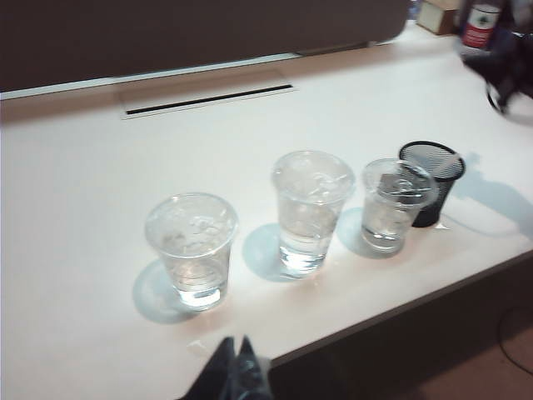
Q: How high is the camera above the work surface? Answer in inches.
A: 16.6
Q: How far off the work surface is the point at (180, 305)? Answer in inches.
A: 0.0
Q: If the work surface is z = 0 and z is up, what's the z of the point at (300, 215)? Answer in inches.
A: 4.6
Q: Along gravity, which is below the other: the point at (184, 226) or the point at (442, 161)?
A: point at (442, 161)
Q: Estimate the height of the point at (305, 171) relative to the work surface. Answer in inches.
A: 5.8
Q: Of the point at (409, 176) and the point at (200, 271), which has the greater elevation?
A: point at (409, 176)
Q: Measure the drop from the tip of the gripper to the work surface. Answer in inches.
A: 12.9
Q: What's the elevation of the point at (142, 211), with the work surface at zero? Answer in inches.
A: 0.0
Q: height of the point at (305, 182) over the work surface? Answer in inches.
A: 5.7
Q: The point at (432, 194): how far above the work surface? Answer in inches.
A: 4.2
